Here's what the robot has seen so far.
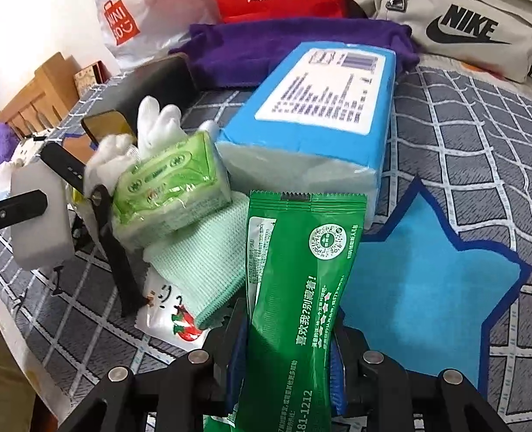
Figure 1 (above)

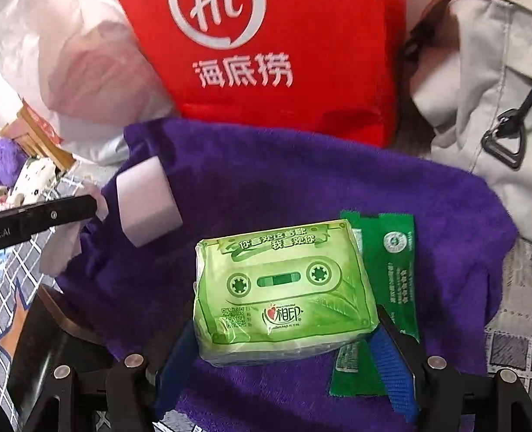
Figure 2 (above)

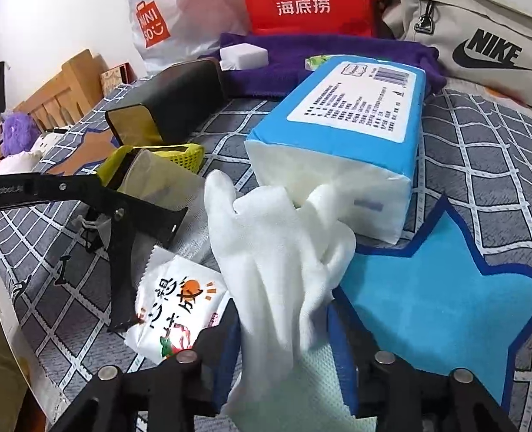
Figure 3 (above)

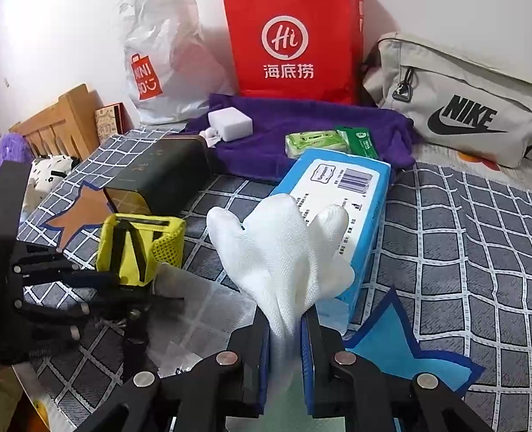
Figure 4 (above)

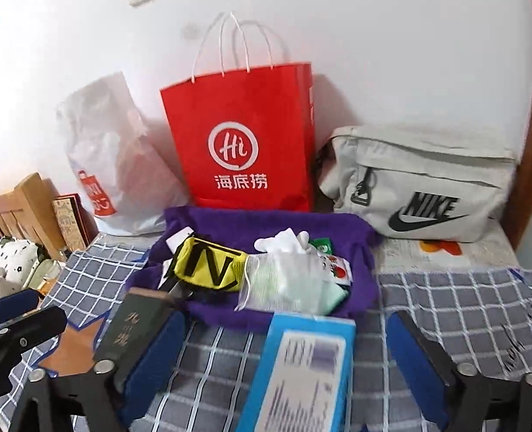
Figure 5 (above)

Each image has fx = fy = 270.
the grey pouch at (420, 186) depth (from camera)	0.358 m.
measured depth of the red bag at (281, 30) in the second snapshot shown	0.146 m.
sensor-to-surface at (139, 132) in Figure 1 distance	0.185 m.
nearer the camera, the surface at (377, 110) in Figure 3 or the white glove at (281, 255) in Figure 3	The white glove at (281, 255) in Figure 3.
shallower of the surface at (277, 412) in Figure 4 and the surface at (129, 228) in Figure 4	The surface at (277, 412) in Figure 4.
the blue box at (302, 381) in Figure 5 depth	0.206 m.
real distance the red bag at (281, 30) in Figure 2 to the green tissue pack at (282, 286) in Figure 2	0.158 m.
